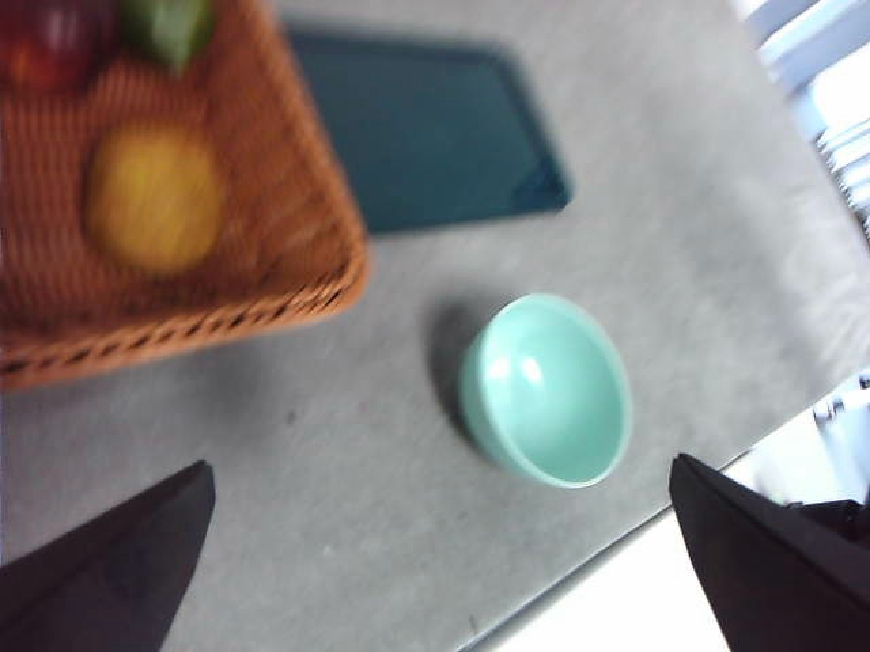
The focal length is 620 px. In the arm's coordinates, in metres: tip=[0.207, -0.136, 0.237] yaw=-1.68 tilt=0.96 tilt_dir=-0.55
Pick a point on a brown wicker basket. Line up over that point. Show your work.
Brown wicker basket: at (288, 264)
Where the gripper would land: (206, 574)
Gap right in the image ~ 0.009 m
Gap up in the image ~ 0.156 m
Image right, in the arm's axes = (cos(yaw), sin(yaw)) = (cos(-1.68), sin(-1.68)) = (-0.109, -0.994)
Image up, in the arm's axes = (-sin(yaw), cos(yaw)) = (0.994, -0.109)
Move = gap right * image right + gap up * image up = 0.009 * (-0.109, -0.994) + 0.156 * (0.994, -0.109) = (0.154, -0.026) m
Goal = tip + move = (0.207, -0.136) + (0.154, -0.026) = (0.361, -0.162) m
Length of the move = sqrt(0.154**2 + (-0.026)**2) = 0.156 m
Lined up to begin with (within 0.02 m)? 0.156 >= 0.02, so no
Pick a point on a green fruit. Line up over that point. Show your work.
Green fruit: at (167, 30)
Where the gripper would land: (206, 574)
Gap right in the image ~ -0.077 m
Gap up in the image ~ 0.251 m
Image right, in the arm's axes = (cos(yaw), sin(yaw)) = (cos(-1.68), sin(-1.68)) = (-0.109, -0.994)
Image up, in the arm's axes = (-sin(yaw), cos(yaw)) = (0.994, -0.109)
Move = gap right * image right + gap up * image up = -0.077 * (-0.109, -0.994) + 0.251 * (0.994, -0.109) = (0.258, 0.049) m
Goal = tip + move = (0.207, -0.136) + (0.258, 0.049) = (0.465, -0.087) m
Length of the move = sqrt(0.258**2 + 0.049**2) = 0.263 m
Lined up to begin with (within 0.02 m)? 0.263 >= 0.02, so no
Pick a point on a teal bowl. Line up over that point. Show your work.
Teal bowl: at (545, 394)
Where the gripper would land: (206, 574)
Gap right in the image ~ 0.207 m
Gap up in the image ~ 0.127 m
Image right, in the arm's axes = (cos(yaw), sin(yaw)) = (cos(-1.68), sin(-1.68)) = (-0.109, -0.994)
Image up, in the arm's axes = (-sin(yaw), cos(yaw)) = (0.994, -0.109)
Move = gap right * image right + gap up * image up = 0.207 * (-0.109, -0.994) + 0.127 * (0.994, -0.109) = (0.104, -0.220) m
Goal = tip + move = (0.207, -0.136) + (0.104, -0.220) = (0.311, -0.356) m
Length of the move = sqrt(0.104**2 + (-0.220)**2) = 0.243 m
Lined up to begin with (within 0.02 m)? 0.243 >= 0.02, so no
